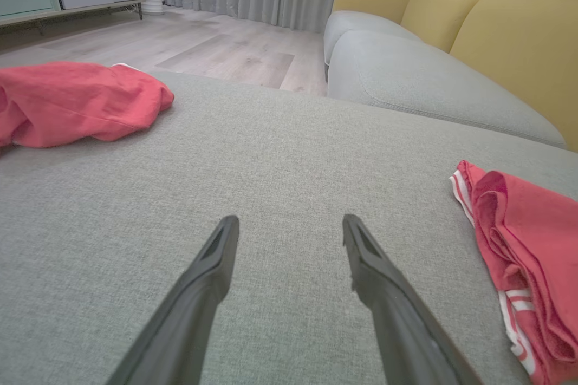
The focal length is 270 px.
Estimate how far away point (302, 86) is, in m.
1.602
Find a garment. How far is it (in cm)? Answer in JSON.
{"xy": [49, 104], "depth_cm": 21.0}
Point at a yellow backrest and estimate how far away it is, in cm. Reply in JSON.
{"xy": [550, 43], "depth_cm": 77.1}
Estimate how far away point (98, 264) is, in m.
0.163
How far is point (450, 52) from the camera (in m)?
1.382
